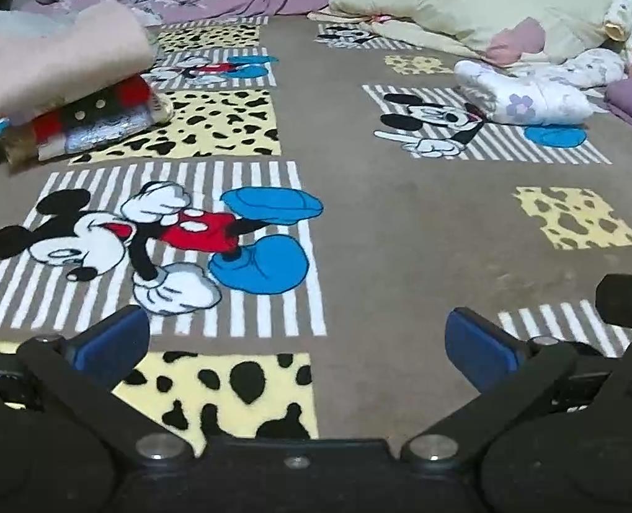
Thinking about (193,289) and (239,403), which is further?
(193,289)

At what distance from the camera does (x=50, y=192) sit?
0.515 meters

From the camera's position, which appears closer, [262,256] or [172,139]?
[262,256]

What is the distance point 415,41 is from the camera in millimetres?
1058

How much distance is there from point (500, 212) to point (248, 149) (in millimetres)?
335

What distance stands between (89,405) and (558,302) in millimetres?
428

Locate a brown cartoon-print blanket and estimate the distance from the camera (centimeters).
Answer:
(396, 227), 48.5 centimeters

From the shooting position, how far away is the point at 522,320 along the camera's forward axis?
387mm

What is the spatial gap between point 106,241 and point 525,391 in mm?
450

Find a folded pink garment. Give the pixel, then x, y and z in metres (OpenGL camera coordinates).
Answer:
(67, 59), at (-0.331, 0.254, -0.507)

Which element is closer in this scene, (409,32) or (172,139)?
(172,139)

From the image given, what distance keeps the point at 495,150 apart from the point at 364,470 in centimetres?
65.4

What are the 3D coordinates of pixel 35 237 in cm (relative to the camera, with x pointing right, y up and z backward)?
(-30.9, 1.3, -44.3)

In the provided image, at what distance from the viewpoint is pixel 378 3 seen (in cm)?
114.8

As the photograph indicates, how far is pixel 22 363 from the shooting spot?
78 millimetres

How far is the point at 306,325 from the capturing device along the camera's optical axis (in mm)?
381

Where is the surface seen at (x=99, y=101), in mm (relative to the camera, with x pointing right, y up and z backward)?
(-304, 212, -571)

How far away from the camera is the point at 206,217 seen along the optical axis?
484mm

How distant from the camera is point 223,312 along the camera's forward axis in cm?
38.5
